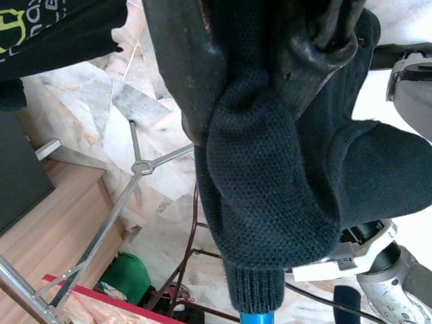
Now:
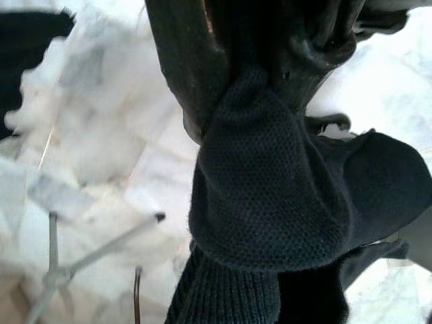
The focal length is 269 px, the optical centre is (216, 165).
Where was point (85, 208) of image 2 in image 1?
[159, 118]
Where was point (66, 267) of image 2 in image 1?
[148, 163]
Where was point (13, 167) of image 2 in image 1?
[102, 75]
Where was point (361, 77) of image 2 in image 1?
out of view
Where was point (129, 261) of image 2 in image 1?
[190, 169]
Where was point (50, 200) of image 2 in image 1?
[131, 108]
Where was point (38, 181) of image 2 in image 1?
[122, 91]
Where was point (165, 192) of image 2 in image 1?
hidden
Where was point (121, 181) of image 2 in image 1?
hidden
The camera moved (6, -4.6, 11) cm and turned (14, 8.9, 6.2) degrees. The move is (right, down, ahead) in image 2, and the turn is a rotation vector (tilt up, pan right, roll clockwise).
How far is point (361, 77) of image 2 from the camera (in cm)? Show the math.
Match in image 1: out of view, so can't triangulate
Estimated depth ≈ 69.2 cm
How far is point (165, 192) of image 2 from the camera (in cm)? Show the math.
Match in image 1: hidden, so can't triangulate
Estimated depth ≈ 91.4 cm
